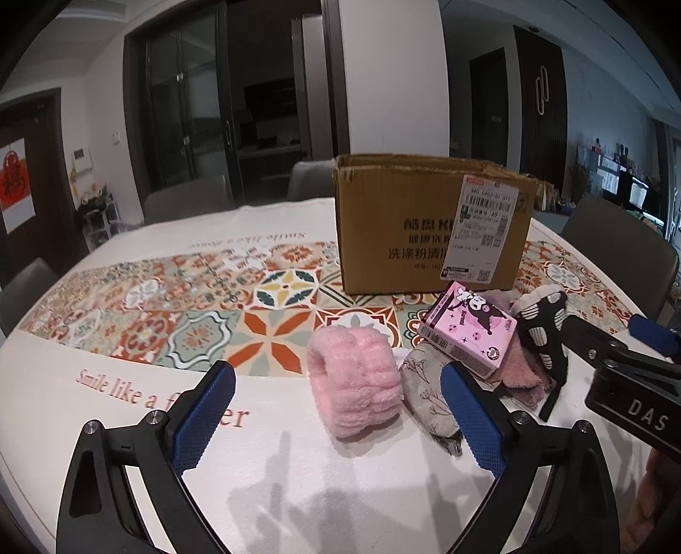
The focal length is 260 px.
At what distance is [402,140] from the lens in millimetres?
1260

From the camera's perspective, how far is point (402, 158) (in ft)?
1.106

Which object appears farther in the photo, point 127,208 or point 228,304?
point 127,208

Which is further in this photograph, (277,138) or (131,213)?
(277,138)

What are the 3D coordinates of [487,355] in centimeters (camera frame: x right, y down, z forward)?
(10.8, 4.7, 16.2)

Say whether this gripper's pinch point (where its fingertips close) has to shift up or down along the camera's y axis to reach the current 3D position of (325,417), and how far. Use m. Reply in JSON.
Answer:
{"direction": "down", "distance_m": 0.055}

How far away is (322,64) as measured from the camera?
110.8 centimetres

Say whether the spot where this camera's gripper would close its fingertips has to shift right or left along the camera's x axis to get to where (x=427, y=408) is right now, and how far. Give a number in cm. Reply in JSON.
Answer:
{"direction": "right", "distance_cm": 6.5}

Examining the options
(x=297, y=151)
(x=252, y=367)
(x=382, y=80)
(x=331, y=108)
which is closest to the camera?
(x=252, y=367)

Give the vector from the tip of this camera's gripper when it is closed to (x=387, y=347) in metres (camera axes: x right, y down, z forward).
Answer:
(0.034, 0.005, 0.045)

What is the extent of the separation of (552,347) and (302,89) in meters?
1.787

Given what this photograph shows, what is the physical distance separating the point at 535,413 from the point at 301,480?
0.189m

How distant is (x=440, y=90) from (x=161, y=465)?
5.464ft

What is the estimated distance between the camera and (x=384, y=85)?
1.084 m

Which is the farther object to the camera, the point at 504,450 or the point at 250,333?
the point at 250,333

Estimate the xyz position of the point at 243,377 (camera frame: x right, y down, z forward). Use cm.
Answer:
(-8.6, 8.0, 22.0)

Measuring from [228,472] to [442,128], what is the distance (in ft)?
5.357

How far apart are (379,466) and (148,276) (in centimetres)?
49.2

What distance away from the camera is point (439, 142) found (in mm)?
1248

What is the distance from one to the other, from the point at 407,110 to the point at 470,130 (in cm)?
235.7

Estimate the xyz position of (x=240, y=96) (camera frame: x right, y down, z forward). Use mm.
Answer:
(-1321, -2627, 2664)

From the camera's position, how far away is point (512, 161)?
1.990m

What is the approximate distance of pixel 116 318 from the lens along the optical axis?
30.4cm

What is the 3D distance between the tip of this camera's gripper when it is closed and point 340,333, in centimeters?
4.8

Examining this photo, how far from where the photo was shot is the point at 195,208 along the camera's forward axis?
74.0 centimetres

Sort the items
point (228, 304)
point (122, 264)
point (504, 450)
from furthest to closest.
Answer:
point (122, 264), point (228, 304), point (504, 450)

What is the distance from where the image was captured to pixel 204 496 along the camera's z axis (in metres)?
0.124
